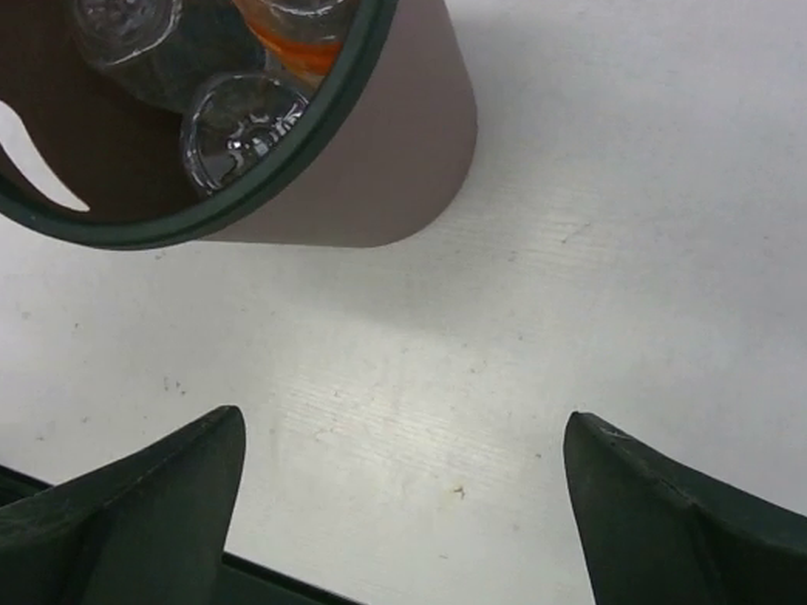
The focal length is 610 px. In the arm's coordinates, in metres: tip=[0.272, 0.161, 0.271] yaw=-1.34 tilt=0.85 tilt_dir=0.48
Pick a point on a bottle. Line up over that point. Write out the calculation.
Bottle: at (299, 16)
Where the gripper would land: (516, 353)
Gap right in the image ≈ -0.050 m
Gap up in the image ≈ 0.124 m
Image right, in the arm's axes = (cos(yaw), sin(yaw)) = (cos(-1.34), sin(-1.34)) = (0.229, -0.973)
Image up, in the arm's axes = (-sin(yaw), cos(yaw)) = (0.973, 0.229)
Move = gap right × image right + gap up × image up = -0.050 × (0.229, -0.973) + 0.124 × (0.973, 0.229) = (0.109, 0.077) m
Goal = tip + move = (0.272, 0.161) + (0.109, 0.077) = (0.381, 0.238) m
Length of the move = √(0.109² + 0.077²) = 0.133 m
Lined up already (within 0.02 m)? 0.133 ≥ 0.02, so no
